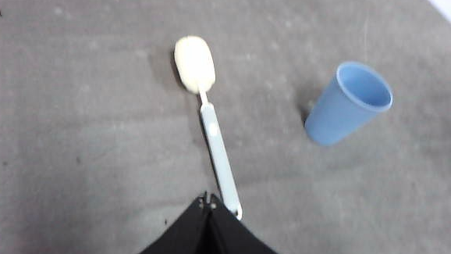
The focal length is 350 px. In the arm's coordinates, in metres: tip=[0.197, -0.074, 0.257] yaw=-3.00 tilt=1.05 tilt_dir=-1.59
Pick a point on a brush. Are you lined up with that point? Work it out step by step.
Brush: at (211, 137)
Spot straight below the gripper: below the picture
Error right in the picture: about 0.075 m
Error up in the picture: about 0.228 m
Picture right, in the arm's axes = (cos(yaw), sin(yaw)) = (cos(-3.00), sin(-3.00)) = (-0.990, -0.141)
Picture up, in the arm's axes = (-sin(yaw), cos(yaw)) = (0.141, -0.990)
Move = error right * picture right + error up * picture up = 0.075 * (-0.990, -0.141) + 0.228 * (0.141, -0.990) = (-0.042, -0.236) m
New position = tip + move = (0.197, -0.074) + (-0.042, -0.236) = (0.155, -0.310) m
Length of the move = sqrt((-0.042)^2 + (-0.236)^2) = 0.240 m
Lined up (within 0.02 m)? 0.240 >= 0.02, so no
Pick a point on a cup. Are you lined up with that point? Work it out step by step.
Cup: at (348, 103)
Spot straight below the gripper: below the picture
Error right in the picture: about 0.232 m
Error up in the picture: about 0.253 m
Picture right, in the arm's axes = (cos(yaw), sin(yaw)) = (cos(-3.00), sin(-3.00)) = (-0.990, -0.141)
Picture up, in the arm's axes = (-sin(yaw), cos(yaw)) = (0.141, -0.990)
Move = error right * picture right + error up * picture up = 0.232 * (-0.990, -0.141) + 0.253 * (0.141, -0.990) = (-0.194, -0.283) m
New position = tip + move = (0.197, -0.074) + (-0.194, -0.283) = (0.003, -0.357) m
Length of the move = sqrt((-0.194)^2 + (-0.283)^2) = 0.343 m
Lined up (within 0.02 m)? 0.343 >= 0.02, so no
